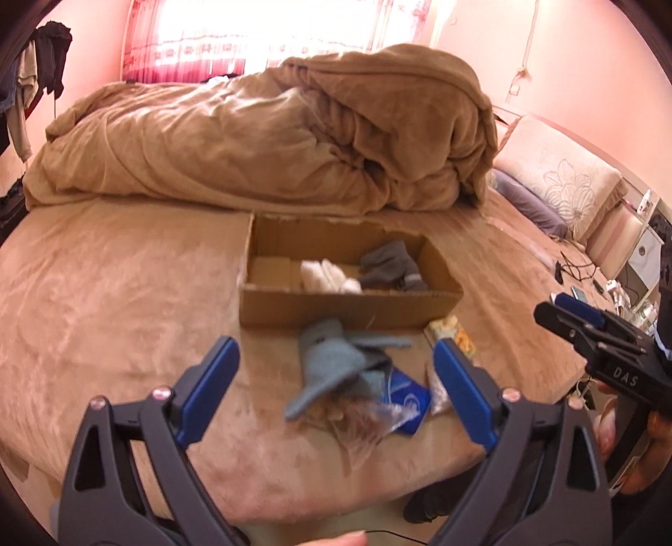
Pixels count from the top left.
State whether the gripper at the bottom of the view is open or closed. It is open
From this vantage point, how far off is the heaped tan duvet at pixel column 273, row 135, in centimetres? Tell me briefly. Approximately 36.8 centimeters.
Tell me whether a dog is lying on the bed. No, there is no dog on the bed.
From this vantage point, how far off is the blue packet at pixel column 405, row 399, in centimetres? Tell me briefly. Around 22.8 centimeters.
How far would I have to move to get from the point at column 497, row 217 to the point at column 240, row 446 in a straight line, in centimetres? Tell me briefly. Somewhere around 91.8 centimeters.
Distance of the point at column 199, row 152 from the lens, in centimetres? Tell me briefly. 36.1 centimeters or so.
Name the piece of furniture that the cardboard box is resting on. The bed
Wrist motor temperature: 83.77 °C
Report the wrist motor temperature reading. 83.77 °C
